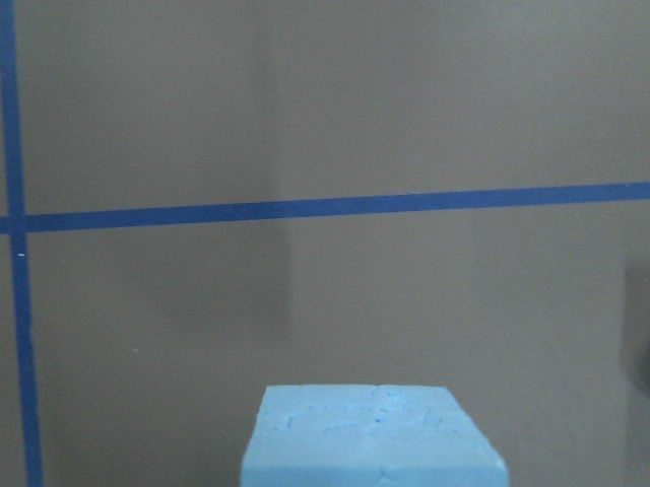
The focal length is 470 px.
### At what distance from the camera does the point at (23, 393) appear? (in millimeters) A rough figure will do.
272

### What depth does the camera see the point at (235, 304) at? (in millimeters) A rough figure will do.
270

### Depth check: is the point at (222, 358) in front of the point at (330, 413) from the camera's point of view? Answer yes or no.
no

### For this image, determine the depth of the point at (606, 391). (in millimeters) A rough figure will do.
274

### Next, the distance between the point at (330, 413) and the point at (606, 391). (in millimeters) A rough figure will do.
221

